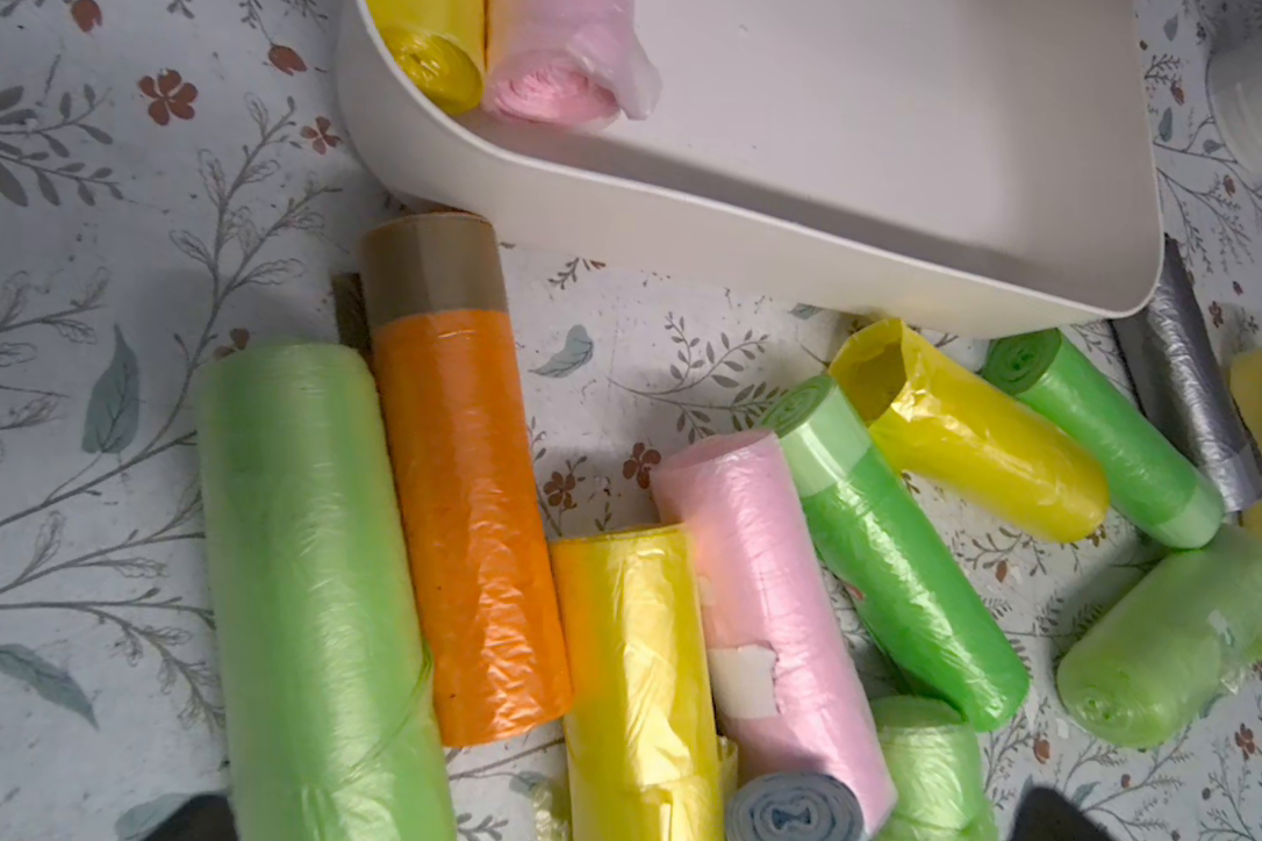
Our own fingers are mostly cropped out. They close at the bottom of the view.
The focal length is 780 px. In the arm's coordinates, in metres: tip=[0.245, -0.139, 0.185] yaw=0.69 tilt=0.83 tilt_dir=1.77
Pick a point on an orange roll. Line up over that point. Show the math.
Orange roll: at (465, 512)
Spot straight below the gripper: (395, 708)
Gap right in the picture ≈ 0.017 m
Gap up in the picture ≈ 0.048 m
Picture right, in the arm's axes = (cos(yaw), sin(yaw)) = (cos(0.69), sin(0.69)) = (0.771, 0.637)
Picture up, in the arm's axes = (-sin(yaw), cos(yaw)) = (-0.637, 0.771)
Move = gap right × picture right + gap up × picture up = 0.017 × (0.771, 0.637) + 0.048 × (-0.637, 0.771) = (-0.017, 0.048) m
Target = tip + move = (0.245, -0.139) + (-0.017, 0.048) = (0.228, -0.091) m
Length of the move = √((-0.017)² + 0.048²) = 0.051 m
Lined up before the move (within 0.02 m)? 0.051 ≥ 0.02, so no
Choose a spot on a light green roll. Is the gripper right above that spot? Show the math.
Light green roll: at (322, 661)
Spot straight below the gripper: (395, 708)
Gap right in the picture ≈ -0.020 m
Gap up in the picture ≈ 0.012 m
Picture right, in the arm's axes = (cos(yaw), sin(yaw)) = (cos(0.69), sin(0.69)) = (0.771, 0.637)
Picture up, in the arm's axes = (-sin(yaw), cos(yaw)) = (-0.637, 0.771)
Move = gap right × picture right + gap up × picture up = -0.020 × (0.771, 0.637) + 0.012 × (-0.637, 0.771) = (-0.023, -0.003) m
Target = tip + move = (0.245, -0.139) + (-0.023, -0.003) = (0.222, -0.142) m
Length of the move = √((-0.023)² + (-0.003)²) = 0.023 m
Lined up (within 0.02 m)? 0.023 ≥ 0.02, so no
